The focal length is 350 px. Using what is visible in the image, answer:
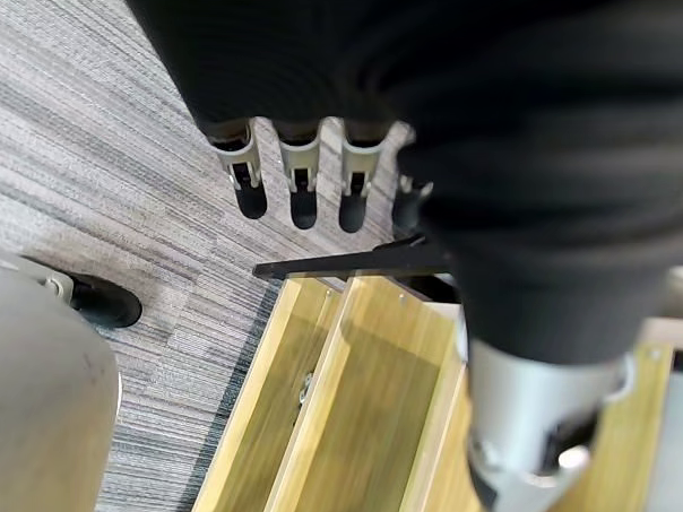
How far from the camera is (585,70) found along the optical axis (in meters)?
0.046

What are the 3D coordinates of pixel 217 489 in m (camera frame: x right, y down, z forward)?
(-0.188, 0.356, 0.516)

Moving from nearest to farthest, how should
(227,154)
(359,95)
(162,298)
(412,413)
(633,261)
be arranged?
1. (633,261)
2. (359,95)
3. (227,154)
4. (412,413)
5. (162,298)

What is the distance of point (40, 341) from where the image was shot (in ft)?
0.541

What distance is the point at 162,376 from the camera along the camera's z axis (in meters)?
0.571

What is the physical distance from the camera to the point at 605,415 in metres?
0.343

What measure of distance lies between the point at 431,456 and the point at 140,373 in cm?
48.0

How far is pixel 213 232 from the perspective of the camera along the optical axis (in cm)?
62.8

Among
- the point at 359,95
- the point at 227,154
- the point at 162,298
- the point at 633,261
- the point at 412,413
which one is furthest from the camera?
the point at 162,298

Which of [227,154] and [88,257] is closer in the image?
[227,154]

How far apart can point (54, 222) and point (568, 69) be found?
64.9cm

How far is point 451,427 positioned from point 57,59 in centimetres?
71.1

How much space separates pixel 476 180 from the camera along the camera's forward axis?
0.141 ft

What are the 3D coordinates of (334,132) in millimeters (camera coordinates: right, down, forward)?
(-15, -260, 771)

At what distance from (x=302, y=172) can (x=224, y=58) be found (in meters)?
0.103

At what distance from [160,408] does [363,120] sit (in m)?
0.636

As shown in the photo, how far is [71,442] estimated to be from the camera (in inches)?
5.76

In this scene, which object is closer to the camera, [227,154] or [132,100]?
[227,154]

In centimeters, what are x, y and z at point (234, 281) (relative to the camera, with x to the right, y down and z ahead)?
(-19.4, 4.9, 64.3)

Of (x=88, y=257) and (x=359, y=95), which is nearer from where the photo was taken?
(x=359, y=95)

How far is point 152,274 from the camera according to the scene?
575 millimetres

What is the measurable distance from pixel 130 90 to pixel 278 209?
0.291 meters

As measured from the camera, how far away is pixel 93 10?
56.4 cm
